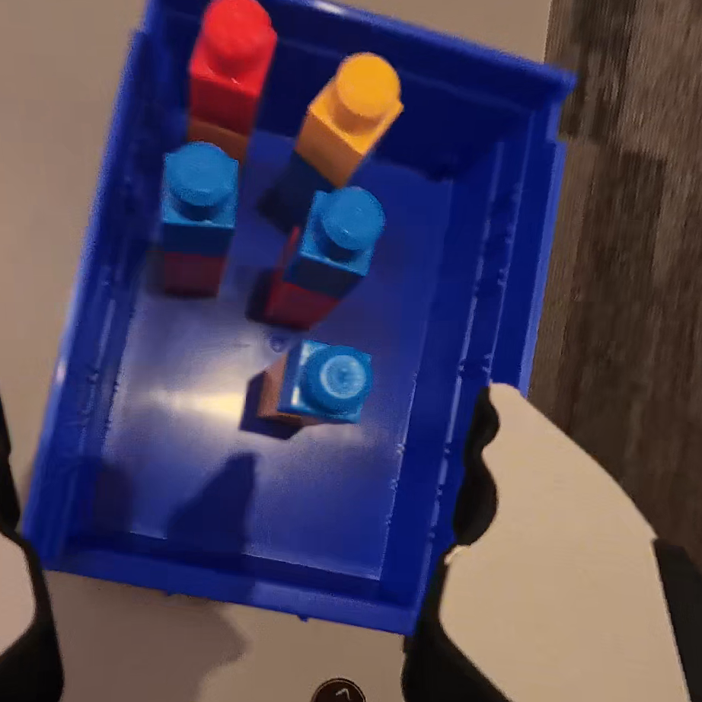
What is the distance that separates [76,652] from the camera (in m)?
0.319

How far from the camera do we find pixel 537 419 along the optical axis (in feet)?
0.383

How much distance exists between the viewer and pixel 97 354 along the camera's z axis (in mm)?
299

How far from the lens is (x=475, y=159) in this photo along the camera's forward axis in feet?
1.337

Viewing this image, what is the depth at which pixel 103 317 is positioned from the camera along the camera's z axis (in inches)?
11.71

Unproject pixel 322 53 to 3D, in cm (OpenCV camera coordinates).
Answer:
(-2.0, -14.9, 33.5)

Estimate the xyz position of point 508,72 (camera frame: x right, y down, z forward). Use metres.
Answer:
(0.072, -0.134, 0.340)

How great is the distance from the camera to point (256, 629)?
35.2 cm

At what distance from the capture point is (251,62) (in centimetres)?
27.1

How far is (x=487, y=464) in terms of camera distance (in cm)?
10.3

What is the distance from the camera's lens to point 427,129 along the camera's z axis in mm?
387

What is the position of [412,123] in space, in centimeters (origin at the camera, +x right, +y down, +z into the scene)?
(2.9, -12.8, 38.4)
